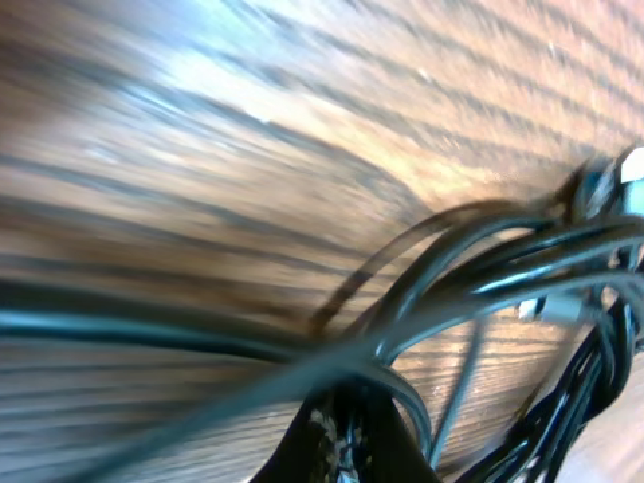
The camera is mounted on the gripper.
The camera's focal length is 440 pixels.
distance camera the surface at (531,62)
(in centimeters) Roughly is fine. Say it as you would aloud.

Eight centimetres.

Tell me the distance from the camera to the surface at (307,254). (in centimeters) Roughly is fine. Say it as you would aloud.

Eight centimetres.

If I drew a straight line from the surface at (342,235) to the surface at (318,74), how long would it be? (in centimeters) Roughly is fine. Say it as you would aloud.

Three centimetres.

